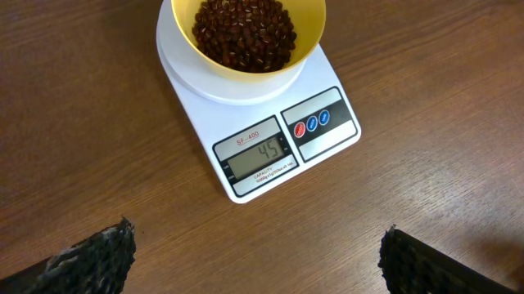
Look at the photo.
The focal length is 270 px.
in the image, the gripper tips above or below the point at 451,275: above
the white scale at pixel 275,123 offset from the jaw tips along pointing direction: 170 millimetres
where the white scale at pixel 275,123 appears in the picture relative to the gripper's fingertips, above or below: above
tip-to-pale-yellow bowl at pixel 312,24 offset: right: 43 millimetres, up: 67 millimetres and forward: 178 millimetres
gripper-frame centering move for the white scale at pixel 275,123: right: 13 millimetres and down: 21 millimetres
